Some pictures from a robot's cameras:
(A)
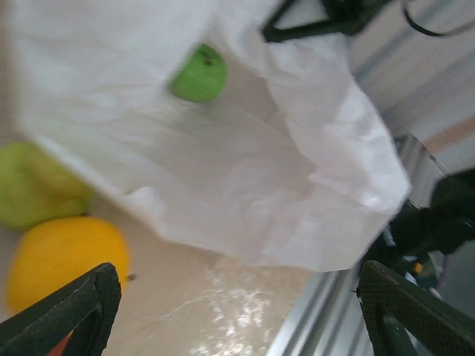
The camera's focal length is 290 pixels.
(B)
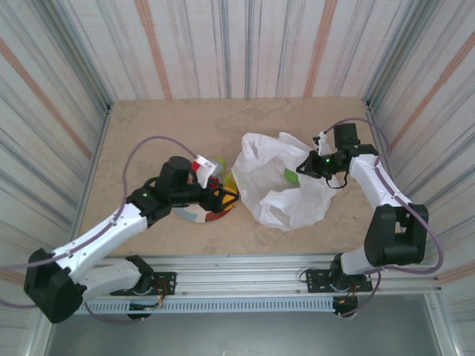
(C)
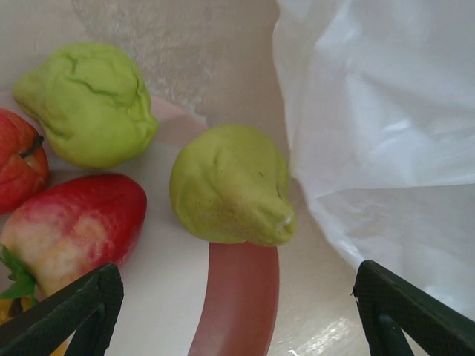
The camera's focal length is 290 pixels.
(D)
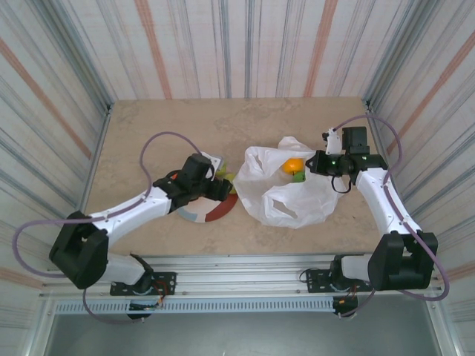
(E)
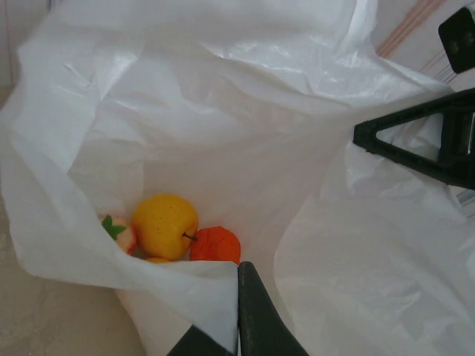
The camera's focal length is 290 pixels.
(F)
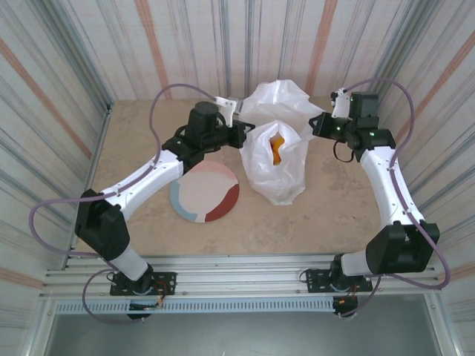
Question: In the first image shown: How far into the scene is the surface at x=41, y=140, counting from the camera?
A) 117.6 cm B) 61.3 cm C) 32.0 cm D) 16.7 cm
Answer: D

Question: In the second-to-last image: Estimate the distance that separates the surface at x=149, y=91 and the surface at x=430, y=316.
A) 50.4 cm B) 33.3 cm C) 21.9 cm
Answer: C

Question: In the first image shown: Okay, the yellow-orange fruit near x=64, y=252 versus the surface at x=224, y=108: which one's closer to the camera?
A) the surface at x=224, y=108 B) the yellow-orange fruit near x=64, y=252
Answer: B

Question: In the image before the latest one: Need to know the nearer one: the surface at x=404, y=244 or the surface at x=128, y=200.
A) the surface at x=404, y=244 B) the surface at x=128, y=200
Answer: A

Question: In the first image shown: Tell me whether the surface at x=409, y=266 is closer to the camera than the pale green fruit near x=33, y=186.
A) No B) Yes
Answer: A

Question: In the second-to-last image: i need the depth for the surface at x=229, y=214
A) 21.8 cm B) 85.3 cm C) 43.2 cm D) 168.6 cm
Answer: A

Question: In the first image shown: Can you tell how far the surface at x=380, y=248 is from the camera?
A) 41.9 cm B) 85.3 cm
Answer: A

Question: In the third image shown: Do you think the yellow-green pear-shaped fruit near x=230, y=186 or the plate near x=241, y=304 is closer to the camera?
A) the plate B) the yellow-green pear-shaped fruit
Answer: B

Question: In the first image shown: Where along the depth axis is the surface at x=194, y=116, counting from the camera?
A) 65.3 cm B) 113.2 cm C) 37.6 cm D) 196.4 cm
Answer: C

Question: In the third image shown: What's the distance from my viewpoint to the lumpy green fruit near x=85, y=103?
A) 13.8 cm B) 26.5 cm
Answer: A

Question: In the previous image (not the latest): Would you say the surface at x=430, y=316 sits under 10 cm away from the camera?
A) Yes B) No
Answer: B

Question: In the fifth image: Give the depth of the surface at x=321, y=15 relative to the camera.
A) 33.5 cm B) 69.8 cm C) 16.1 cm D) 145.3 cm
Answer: C

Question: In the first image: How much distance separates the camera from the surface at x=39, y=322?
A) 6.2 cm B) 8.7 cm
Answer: A

